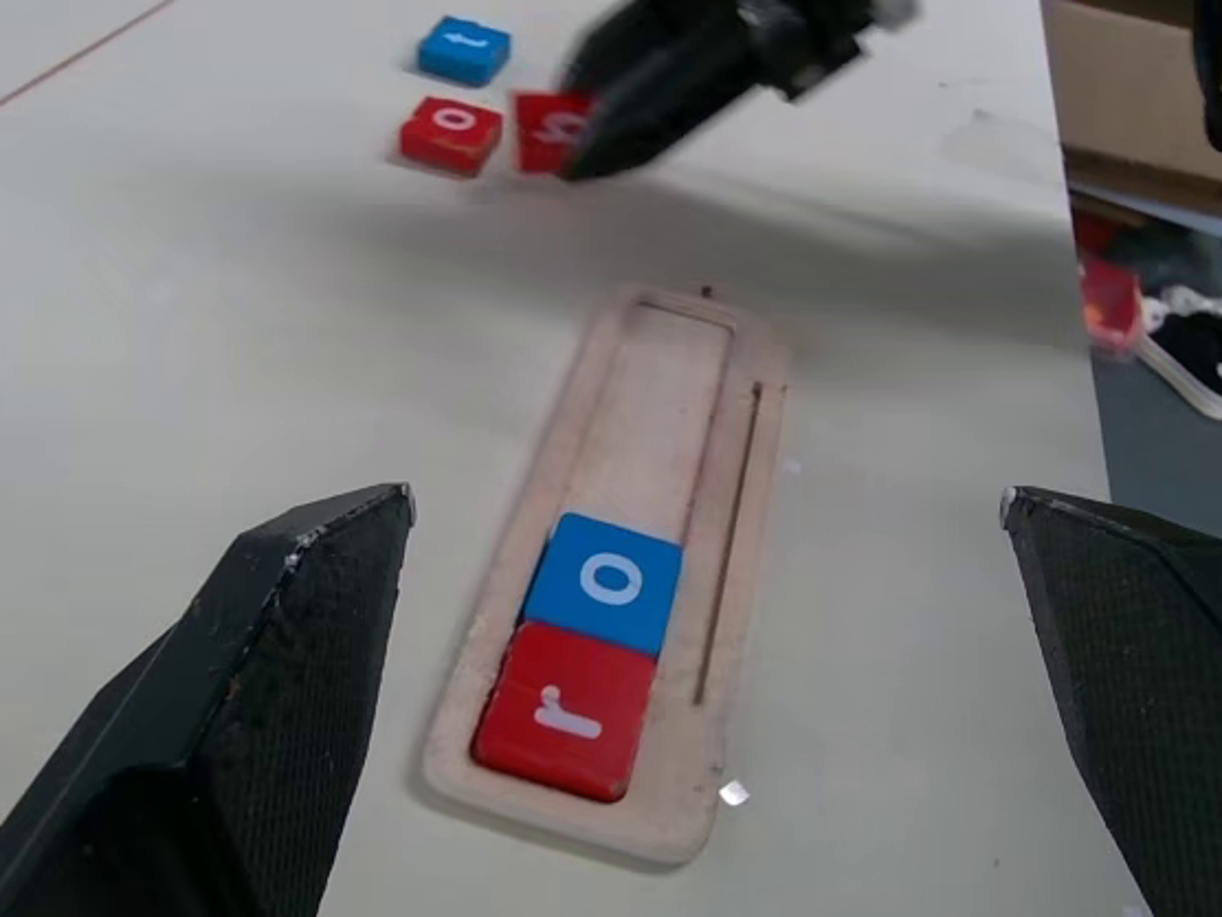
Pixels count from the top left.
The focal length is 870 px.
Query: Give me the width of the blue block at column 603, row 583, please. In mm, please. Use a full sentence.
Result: A grasp on the blue block at column 603, row 583 requires a jaw opening of about 31 mm.
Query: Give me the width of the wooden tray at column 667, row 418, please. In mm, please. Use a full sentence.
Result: A grasp on the wooden tray at column 667, row 418 requires a jaw opening of about 59 mm.
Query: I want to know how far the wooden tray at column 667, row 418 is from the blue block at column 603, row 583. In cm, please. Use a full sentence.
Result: The actual distance between the wooden tray at column 667, row 418 and the blue block at column 603, row 583 is close to 6.0 cm.
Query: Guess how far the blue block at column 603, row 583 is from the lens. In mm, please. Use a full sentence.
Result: The blue block at column 603, row 583 lies at roughly 195 mm from the camera.
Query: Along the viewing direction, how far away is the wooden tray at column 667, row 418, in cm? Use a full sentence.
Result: Along the camera's viewing axis, the wooden tray at column 667, row 418 is 23.8 cm out.
